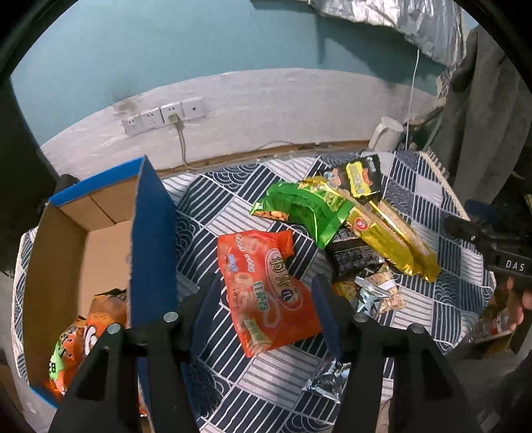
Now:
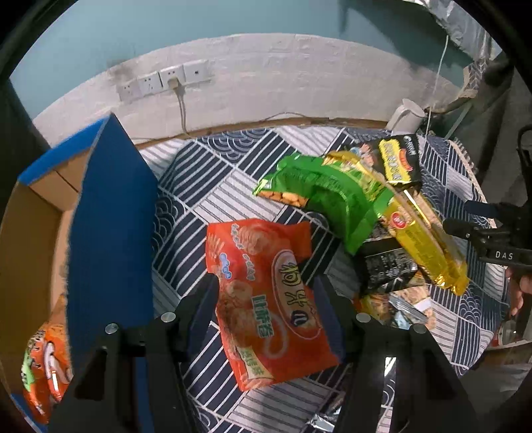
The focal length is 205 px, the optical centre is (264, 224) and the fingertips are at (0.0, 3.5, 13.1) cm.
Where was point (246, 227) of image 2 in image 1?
[246, 236]
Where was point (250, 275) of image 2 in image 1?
[250, 268]
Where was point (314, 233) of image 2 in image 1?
[297, 239]
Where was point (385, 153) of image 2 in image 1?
[350, 173]
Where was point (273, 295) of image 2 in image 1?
[267, 280]
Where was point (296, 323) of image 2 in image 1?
[284, 299]
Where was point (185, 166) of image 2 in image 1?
[197, 194]
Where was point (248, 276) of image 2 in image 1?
[249, 269]
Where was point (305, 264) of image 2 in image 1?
[292, 261]
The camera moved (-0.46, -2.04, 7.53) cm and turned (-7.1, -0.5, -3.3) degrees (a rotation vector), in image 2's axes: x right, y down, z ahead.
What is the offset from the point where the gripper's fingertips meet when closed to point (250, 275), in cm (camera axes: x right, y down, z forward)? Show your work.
In image 1: (250, 268)
Lens distortion: small
Without the rotation = (250, 268) rotated by (7.1, 0.5, 3.3) degrees = (250, 241)
Shift in y = 241 − 275 = -34 px
Pixels from centre = 241 − 224 = 17 px
Depth = (focal length × move down − pixels from centre × move ahead) ÷ shift = (205 × (-2.04) − 17 × 7.53) ÷ (-34) = (-418.2 − 128.01) ÷ (-34) = -546.21 ÷ (-34) = 16.1 cm
Right of the camera = (x − centre x) × depth ÷ focal length = (250 − 264) × 16.1 ÷ 205 = -1.1 cm
Down from the camera = (y − centre y) × depth ÷ focal length = (275 − 224) × 16.1 ÷ 205 = 4.0 cm
Offset = (right, down, depth) − fingertips = (-1.1, 4.0, 16.1) − (0.0, 3.5, 13.1) = (-1.1, 0.5, 3.0) cm
Between the fingers? no
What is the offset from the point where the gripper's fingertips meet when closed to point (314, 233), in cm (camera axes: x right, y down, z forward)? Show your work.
In image 1: (297, 239)
Lens distortion: small
Without the rotation = (297, 239) rotated by (7.1, 0.5, 3.3) degrees = (299, 216)
Shift in y = 216 − 233 = -17 px
Pixels from centre = 216 − 224 = -8 px
Depth = (focal length × move down − pixels from centre × move ahead) ÷ shift = (205 × (-2.04) − (-8) × 7.53) ÷ (-17) = (-418.2 − (-60.24)) ÷ (-17) = -357.96 ÷ (-17) = 21.1 cm
Right of the camera = (x − centre x) × depth ÷ focal length = (314 − 264) × 21.1 ÷ 205 = 5.1 cm
Down from the camera = (y − centre y) × depth ÷ focal length = (233 − 224) × 21.1 ÷ 205 = 0.9 cm
Offset = (right, down, depth) − fingertips = (5.1, 0.9, 21.1) − (0.0, 3.5, 13.1) = (5.1, -2.6, 8.0) cm
Between the fingers? no
